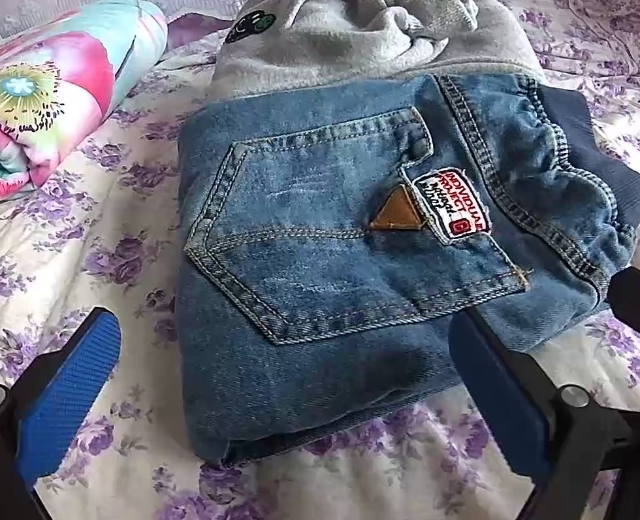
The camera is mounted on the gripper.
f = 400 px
At what distance from the camera does point <432, 266> appear (millimeters)? It's about 157 millimetres away.
Say the depth of point <539, 470>. Give it in millimeters. Close to 63 millimetres.
How much farther from the camera is point <129, 3> than point <57, 181> (millimeters)? Around 200 millimetres deeper.
From the camera, how far is point <170, 353> (millimeters)? The depth is 183 millimetres.
Distance of point <391, 483> from the lens (millimeters)? I'd estimate 133 millimetres.
How far does the camera sit from point <57, 116> (millimeters)? I'd estimate 283 millimetres.
